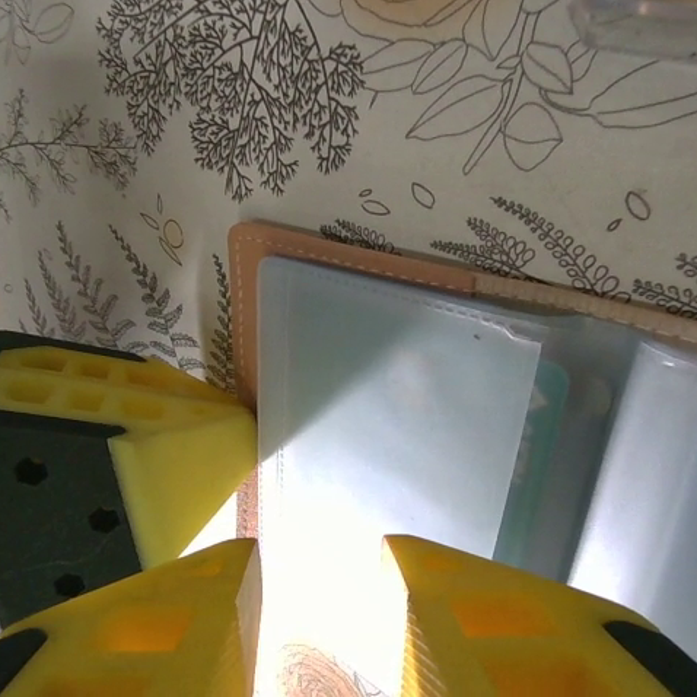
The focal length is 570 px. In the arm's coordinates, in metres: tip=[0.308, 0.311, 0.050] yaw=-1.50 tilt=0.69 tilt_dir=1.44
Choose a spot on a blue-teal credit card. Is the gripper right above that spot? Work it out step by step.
Blue-teal credit card: at (550, 419)
Spot straight below the gripper: (411, 487)
Gap right in the image ≈ 0.026 m
Gap up in the image ≈ 0.022 m
Image right, in the arm's axes = (cos(yaw), sin(yaw)) = (cos(-1.50), sin(-1.50)) = (0.071, -0.997)
Image up, in the arm's axes = (-sin(yaw), cos(yaw)) = (0.997, 0.071)
Move = gap right × image right + gap up × image up = 0.026 × (0.071, -0.997) + 0.022 × (0.997, 0.071) = (0.024, -0.024) m
Goal = tip + move = (0.308, 0.311) + (0.024, -0.024) = (0.332, 0.287) m
Distance to move = √(0.024² + (-0.024)²) = 0.034 m
Lined up (within 0.02 m)? 0.034 ≥ 0.02, so no
